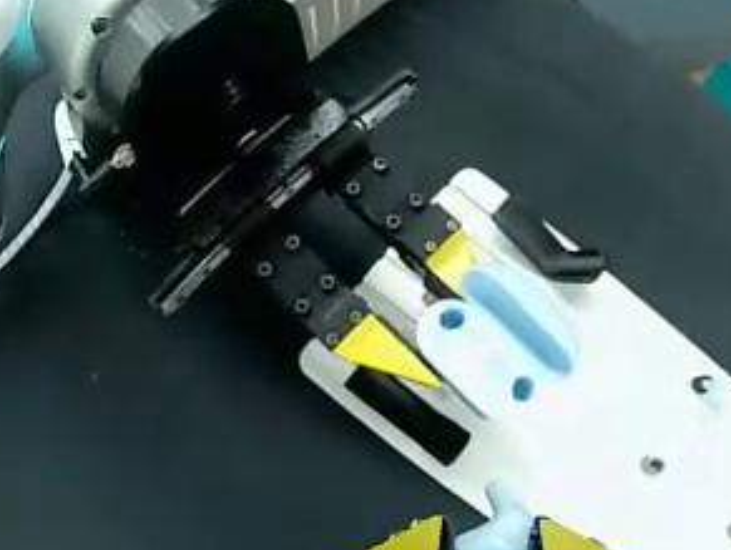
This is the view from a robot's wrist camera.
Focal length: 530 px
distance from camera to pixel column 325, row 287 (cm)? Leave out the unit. 19
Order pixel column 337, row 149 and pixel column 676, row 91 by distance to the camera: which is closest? pixel column 337, row 149
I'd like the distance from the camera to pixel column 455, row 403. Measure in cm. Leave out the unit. 28
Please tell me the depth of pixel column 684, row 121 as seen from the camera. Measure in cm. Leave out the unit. 33
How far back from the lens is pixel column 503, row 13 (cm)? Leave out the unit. 37
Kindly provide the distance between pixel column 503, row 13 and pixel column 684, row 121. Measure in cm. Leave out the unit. 16
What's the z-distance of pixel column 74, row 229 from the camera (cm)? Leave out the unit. 35
